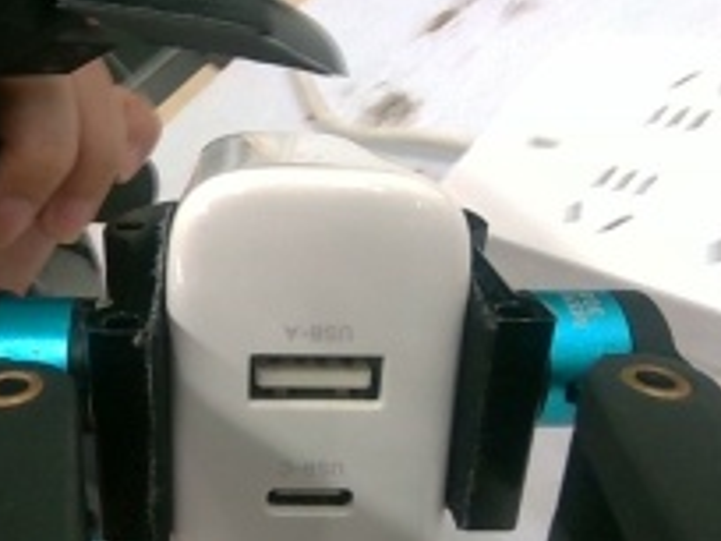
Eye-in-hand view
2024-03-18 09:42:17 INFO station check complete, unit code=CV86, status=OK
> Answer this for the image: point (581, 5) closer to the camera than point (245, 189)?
no
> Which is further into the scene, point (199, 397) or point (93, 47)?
point (93, 47)
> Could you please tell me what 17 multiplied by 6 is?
It is 102
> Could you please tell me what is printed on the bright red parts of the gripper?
The gripper's brightly coloured parts are blue rather than red, and the print on them is too blurry to read.
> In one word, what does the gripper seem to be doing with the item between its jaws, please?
Holding
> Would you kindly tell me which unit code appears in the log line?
The unit code in the log line is CV86.
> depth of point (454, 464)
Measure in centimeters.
9.7
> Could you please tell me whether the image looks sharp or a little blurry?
A little blurry
